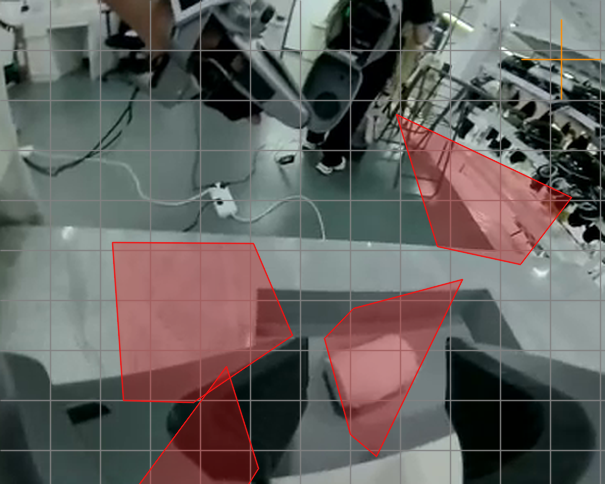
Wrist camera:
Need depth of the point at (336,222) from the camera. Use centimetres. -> roughly 139.8 centimeters
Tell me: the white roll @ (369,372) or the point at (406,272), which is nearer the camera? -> the white roll @ (369,372)
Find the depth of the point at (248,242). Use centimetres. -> roughly 28.0 centimeters
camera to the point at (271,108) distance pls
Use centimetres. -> roughly 22.6 centimeters
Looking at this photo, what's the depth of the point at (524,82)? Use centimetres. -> roughly 111.6 centimeters
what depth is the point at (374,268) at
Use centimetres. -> roughly 28.5 centimeters
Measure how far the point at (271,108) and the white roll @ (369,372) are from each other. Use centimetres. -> roughly 24.3 centimeters
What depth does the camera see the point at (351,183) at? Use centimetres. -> roughly 168.7 centimeters
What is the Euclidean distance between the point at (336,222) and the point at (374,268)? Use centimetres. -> roughly 112.7 centimeters
